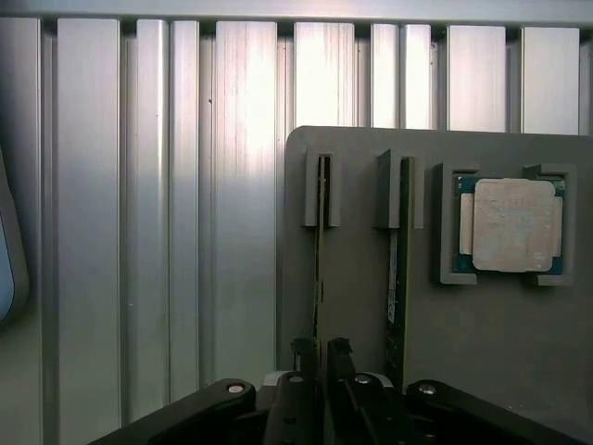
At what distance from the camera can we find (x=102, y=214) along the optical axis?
0.601 ft

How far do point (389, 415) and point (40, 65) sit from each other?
8.67 inches

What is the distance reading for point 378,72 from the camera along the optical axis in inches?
7.40

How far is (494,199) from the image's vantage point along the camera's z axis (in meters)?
0.167

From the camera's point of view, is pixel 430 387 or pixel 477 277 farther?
pixel 477 277

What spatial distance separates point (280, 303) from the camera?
0.186 meters

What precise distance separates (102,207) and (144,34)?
91 millimetres

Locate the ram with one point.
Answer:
[321,241]

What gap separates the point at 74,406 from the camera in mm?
183

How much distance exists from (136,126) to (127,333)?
0.106 m

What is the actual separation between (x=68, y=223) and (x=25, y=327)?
5.7 centimetres

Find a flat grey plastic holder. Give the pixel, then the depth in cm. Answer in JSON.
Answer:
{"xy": [357, 279], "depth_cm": 18.0}

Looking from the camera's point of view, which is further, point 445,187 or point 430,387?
point 445,187

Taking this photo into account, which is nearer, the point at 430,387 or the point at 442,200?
the point at 430,387

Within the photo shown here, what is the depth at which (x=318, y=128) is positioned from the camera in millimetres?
180

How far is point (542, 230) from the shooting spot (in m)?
0.169

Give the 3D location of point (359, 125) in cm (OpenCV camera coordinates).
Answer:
(3.3, -5.3, 18.9)

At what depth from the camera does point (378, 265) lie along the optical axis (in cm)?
18.0

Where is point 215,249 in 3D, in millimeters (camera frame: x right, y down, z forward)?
(-41, 12, 186)
